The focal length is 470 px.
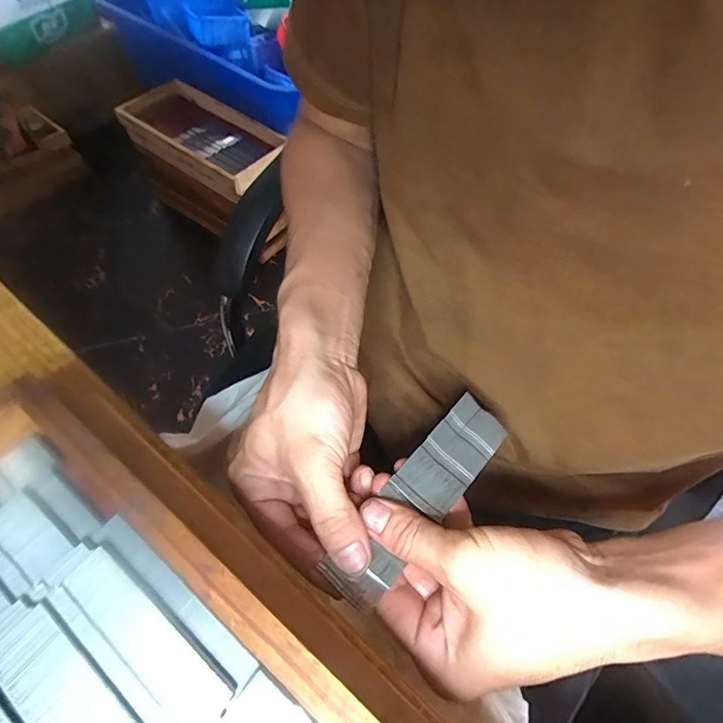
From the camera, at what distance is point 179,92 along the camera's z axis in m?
1.296

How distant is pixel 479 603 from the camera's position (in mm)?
202

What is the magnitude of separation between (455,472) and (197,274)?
119.4 centimetres

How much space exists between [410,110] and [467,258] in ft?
0.329

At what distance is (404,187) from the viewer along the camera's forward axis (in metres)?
0.313

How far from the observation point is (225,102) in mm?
1217

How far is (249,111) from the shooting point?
120.1 centimetres

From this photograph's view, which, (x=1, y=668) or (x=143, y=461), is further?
(x=143, y=461)

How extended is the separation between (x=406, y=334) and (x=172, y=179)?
3.686 feet

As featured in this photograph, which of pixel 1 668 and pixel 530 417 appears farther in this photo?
pixel 530 417

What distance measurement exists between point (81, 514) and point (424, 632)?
0.163m

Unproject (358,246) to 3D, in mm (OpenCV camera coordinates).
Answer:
(-2, -85, 343)

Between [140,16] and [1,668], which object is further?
[140,16]

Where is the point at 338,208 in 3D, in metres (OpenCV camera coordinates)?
(-0.017, -0.113, 0.342)

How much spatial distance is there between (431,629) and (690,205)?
8.62 inches

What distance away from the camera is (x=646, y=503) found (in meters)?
0.344

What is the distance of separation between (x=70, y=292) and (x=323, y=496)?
4.315ft

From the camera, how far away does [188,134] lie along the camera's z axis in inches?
48.40

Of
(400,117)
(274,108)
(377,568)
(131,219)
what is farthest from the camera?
(131,219)

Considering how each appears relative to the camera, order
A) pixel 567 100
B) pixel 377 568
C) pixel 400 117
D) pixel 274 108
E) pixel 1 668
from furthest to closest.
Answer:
1. pixel 274 108
2. pixel 400 117
3. pixel 377 568
4. pixel 567 100
5. pixel 1 668

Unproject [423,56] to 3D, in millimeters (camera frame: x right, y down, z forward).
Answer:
(30, -151, 230)

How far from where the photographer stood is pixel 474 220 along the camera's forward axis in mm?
288

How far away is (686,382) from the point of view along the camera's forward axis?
9.88 inches
